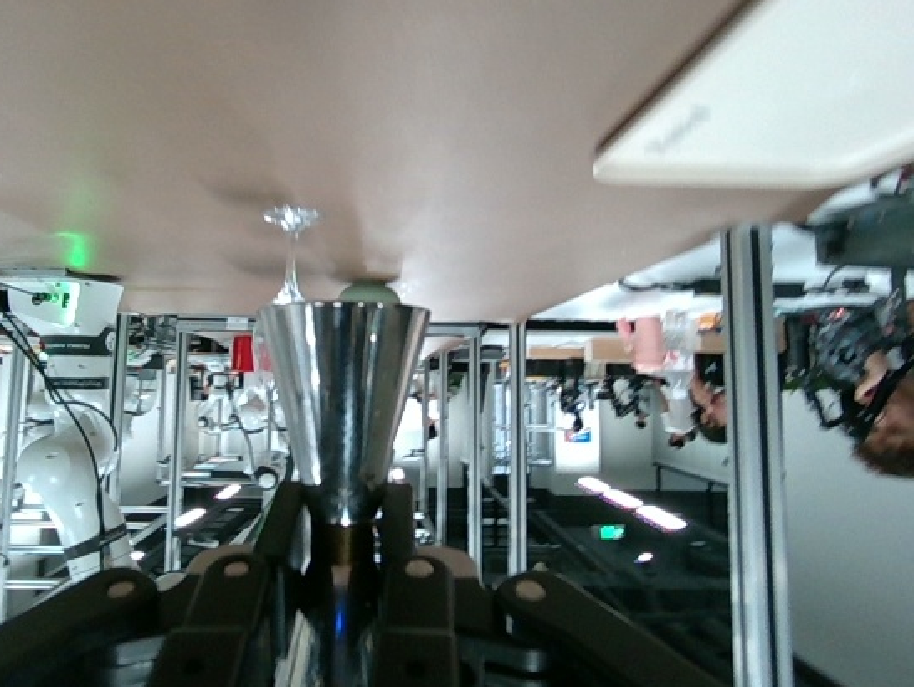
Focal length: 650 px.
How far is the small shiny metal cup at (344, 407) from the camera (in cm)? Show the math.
Physical size ≈ 4.7 cm
Endpoints: (344, 302), (344, 525)
Apparent size = 525 − 302 = 223 px
Depth = focal length × physical size / apparent size = 650 × 4.7 / 223 = 13.7 cm
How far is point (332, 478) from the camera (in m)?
0.134
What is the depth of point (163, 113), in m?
0.453
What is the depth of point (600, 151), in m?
0.516
